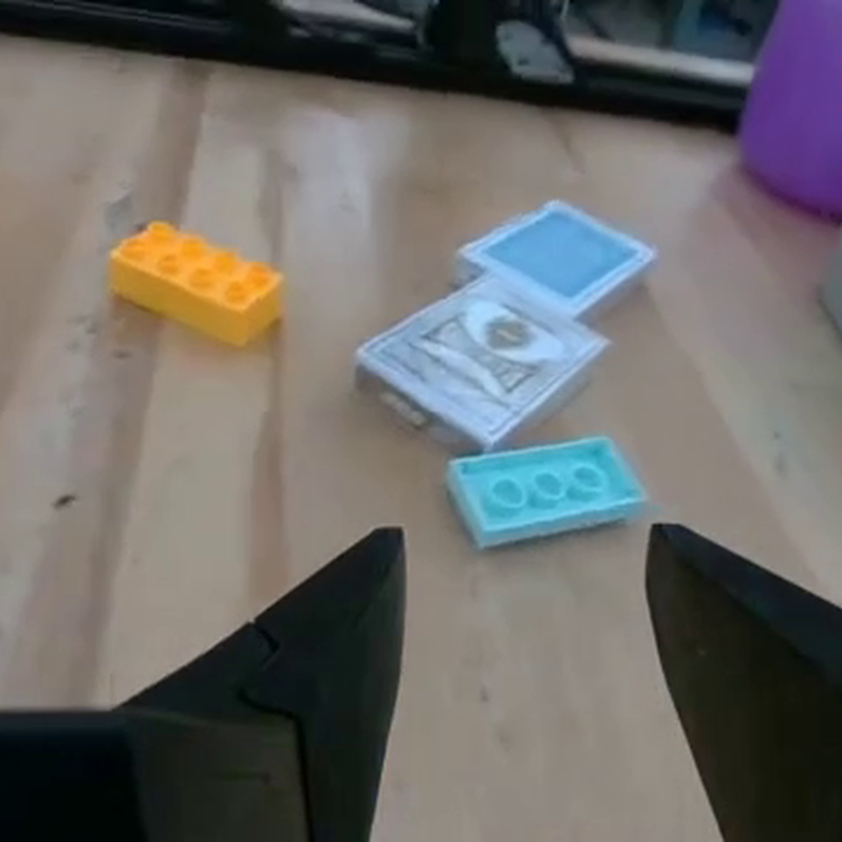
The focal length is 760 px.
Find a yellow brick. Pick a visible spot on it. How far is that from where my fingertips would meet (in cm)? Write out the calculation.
Where the fingertips would meet: at (525, 553), depth ~ 10.9 cm
Yellow brick: at (216, 291), depth ~ 29.5 cm
Ahead = object depth - fingertip depth = 29.5 - 10.9 = 18.6 cm
Right of the fingertips ~ -10.2 cm
Down from the fingertips ~ -7.0 cm
Total distance = sqrt(ahead**2 + right**2 + down**2) = sqrt(18.6**2 + (-10.2)**2 + (-7.0)**2) = 22.3 cm
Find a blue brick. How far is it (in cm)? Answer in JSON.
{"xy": [532, 492], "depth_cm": 25.9}
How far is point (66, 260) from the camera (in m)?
0.32
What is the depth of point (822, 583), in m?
0.27
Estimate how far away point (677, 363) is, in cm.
35.4
